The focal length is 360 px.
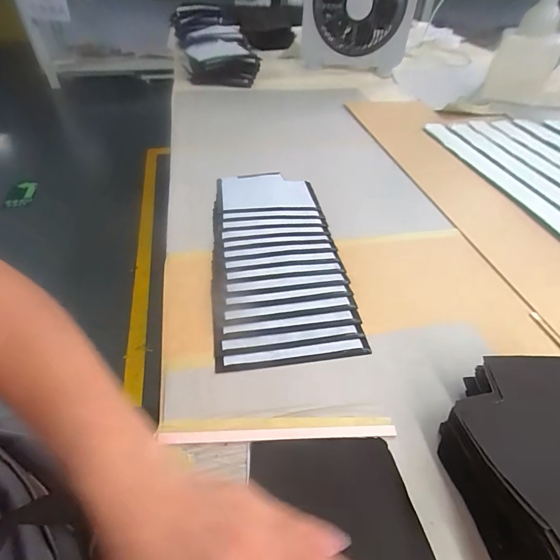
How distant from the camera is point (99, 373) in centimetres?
26.9

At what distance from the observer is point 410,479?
12.00 inches

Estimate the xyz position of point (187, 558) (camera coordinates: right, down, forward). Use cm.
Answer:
(-5.1, 15.3, 19.6)

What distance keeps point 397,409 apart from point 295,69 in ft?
3.83

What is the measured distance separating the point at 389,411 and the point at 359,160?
26.26 inches

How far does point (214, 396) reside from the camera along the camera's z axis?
0.35 meters

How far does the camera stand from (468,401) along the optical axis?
323 mm

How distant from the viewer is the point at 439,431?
0.34 metres

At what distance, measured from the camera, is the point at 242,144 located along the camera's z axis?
1063mm

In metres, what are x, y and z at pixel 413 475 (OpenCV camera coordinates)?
(0.115, 0.168, 0.307)

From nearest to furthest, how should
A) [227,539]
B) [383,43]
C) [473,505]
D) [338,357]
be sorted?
[227,539], [473,505], [338,357], [383,43]

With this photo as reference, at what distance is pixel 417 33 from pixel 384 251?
104.4cm

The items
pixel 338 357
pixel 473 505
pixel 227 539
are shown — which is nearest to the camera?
pixel 227 539

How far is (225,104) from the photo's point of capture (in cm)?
97.7

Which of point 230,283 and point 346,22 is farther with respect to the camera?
point 346,22

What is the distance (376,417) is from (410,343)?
0.10m

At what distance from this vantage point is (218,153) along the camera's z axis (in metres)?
1.10

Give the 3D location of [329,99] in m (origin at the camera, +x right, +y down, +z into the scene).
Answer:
(0.140, -0.512, 1.011)

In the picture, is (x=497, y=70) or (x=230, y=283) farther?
(x=497, y=70)

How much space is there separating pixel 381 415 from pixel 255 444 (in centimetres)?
12.5

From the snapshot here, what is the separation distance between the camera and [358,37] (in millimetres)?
983

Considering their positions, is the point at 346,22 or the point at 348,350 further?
the point at 346,22

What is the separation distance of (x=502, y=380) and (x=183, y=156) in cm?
108.3
